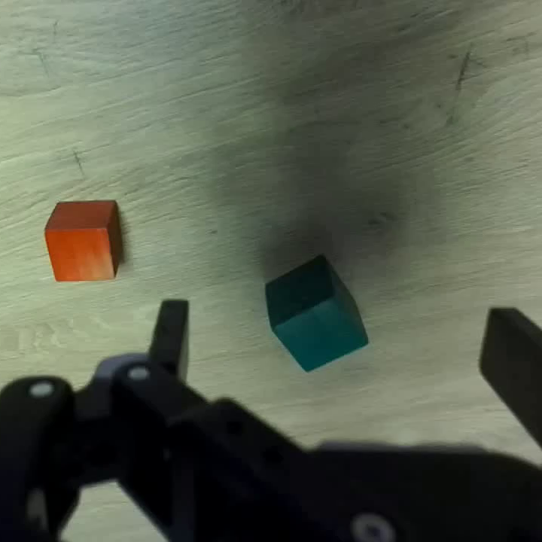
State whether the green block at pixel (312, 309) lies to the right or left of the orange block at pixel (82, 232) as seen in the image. Right
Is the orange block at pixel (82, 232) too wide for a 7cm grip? No
